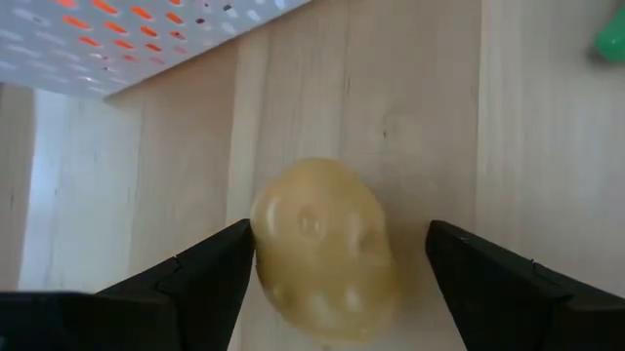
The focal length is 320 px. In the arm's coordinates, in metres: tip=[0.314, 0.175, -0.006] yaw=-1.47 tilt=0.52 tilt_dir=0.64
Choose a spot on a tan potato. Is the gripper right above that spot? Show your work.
Tan potato: at (327, 248)
Going straight down, the gripper lands at: (344, 233)
Error right in the picture ≈ 0.001 m
Error up in the picture ≈ -0.002 m
Picture right, in the arm's axes = (cos(yaw), sin(yaw)) = (cos(-1.47), sin(-1.47)) = (0.101, -0.995)
Picture up, in the arm's axes = (-sin(yaw), cos(yaw)) = (0.995, 0.101)
Move = error right × picture right + error up × picture up = 0.001 × (0.101, -0.995) + (-0.002) × (0.995, 0.101) = (-0.002, -0.001) m
Target = tip + move = (0.314, 0.175) + (-0.002, -0.001) = (0.312, 0.174) m
Distance to move = √((-0.002)² + (-0.001)²) = 0.002 m
Lined up (within 0.02 m)? 0.002 < 0.02, so yes
